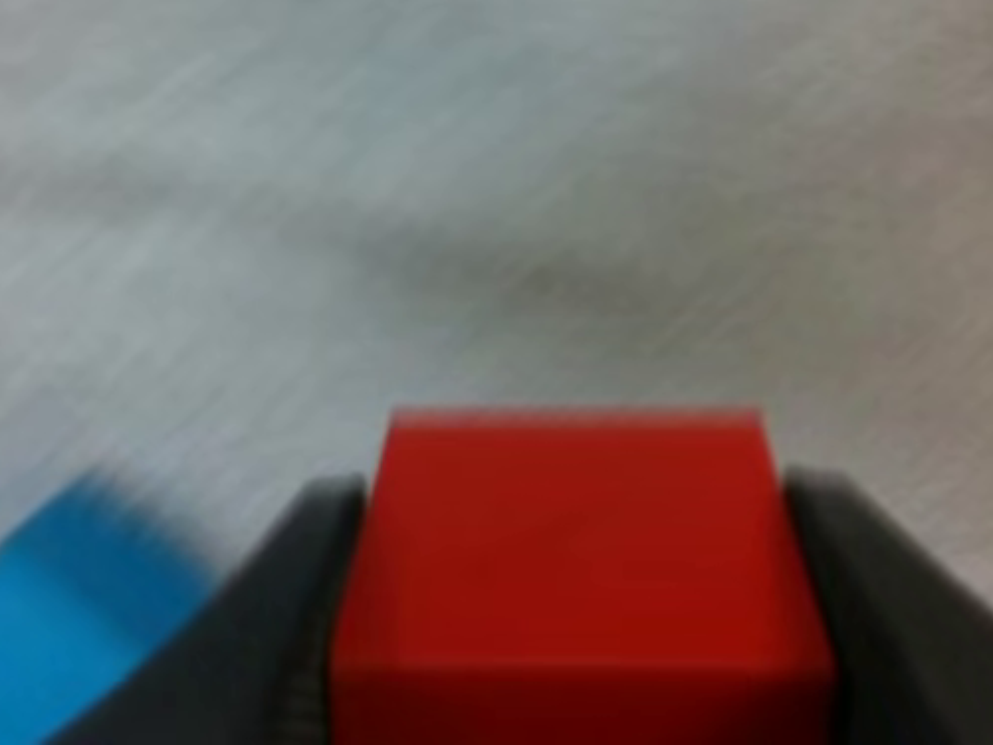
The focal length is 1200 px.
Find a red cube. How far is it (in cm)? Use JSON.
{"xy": [579, 577], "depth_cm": 10.8}
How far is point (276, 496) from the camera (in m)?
0.25
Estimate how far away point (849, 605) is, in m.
0.10
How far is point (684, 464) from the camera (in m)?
0.12
